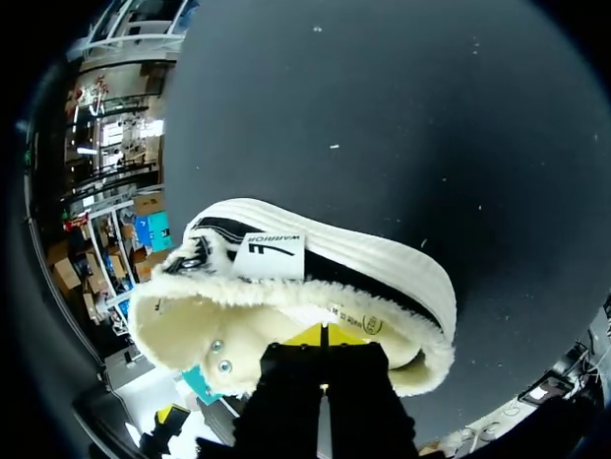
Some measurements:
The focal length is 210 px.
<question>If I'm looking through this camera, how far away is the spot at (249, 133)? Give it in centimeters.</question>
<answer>16.4 centimeters</answer>
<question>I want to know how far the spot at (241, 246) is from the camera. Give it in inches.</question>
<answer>4.1 inches</answer>
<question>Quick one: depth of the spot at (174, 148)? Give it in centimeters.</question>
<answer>31.9 centimeters</answer>
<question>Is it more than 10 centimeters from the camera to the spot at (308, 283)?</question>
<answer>no</answer>
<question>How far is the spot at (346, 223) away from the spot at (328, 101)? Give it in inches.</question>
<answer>3.1 inches</answer>
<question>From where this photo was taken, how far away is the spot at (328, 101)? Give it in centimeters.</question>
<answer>11.1 centimeters</answer>
